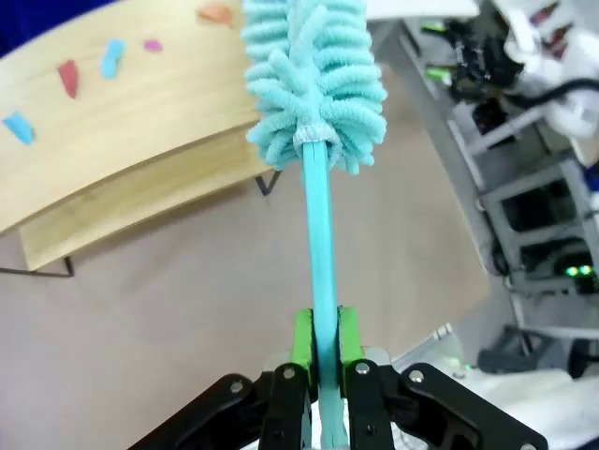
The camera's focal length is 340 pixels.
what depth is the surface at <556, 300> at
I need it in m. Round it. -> 2.0
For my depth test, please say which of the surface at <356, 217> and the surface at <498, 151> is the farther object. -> surface at <498, 151>
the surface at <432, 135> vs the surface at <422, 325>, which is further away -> surface at <432, 135>
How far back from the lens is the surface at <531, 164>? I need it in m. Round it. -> 2.1
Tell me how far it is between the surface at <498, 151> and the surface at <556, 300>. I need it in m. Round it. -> 1.2
